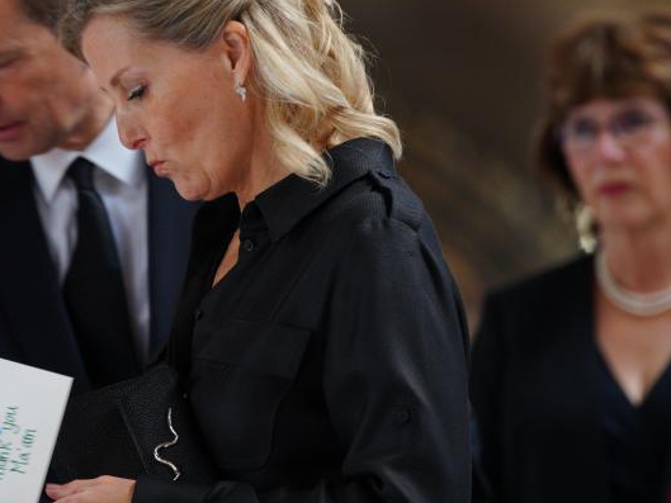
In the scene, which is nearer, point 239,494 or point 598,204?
point 239,494

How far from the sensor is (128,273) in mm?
5340

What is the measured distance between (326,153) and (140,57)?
28cm

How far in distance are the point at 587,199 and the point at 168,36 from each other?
3361mm

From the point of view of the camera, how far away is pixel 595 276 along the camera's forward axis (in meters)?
7.20

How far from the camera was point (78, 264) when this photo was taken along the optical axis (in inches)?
207

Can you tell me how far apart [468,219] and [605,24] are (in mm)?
9122

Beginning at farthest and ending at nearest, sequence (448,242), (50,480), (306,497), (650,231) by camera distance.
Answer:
(448,242)
(650,231)
(50,480)
(306,497)

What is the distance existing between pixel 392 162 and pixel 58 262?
1.28 m

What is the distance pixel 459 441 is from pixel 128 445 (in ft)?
1.80

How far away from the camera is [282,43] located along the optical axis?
409cm

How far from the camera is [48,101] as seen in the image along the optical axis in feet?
17.7

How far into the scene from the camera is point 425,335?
152 inches

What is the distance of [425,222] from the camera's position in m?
4.08

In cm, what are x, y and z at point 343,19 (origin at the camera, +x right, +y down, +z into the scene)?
(1, -34, 450)

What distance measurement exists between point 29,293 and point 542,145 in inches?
101

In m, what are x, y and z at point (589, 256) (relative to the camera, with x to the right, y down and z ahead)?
(0.59, 0.01, 7.30)

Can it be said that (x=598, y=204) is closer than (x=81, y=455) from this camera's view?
No

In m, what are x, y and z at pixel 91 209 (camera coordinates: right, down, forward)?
(-0.42, -0.07, 5.31)

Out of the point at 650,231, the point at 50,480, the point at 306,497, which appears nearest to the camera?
the point at 306,497

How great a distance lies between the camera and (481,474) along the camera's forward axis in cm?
543

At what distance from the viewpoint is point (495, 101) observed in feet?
57.1

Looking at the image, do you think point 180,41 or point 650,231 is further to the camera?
point 650,231
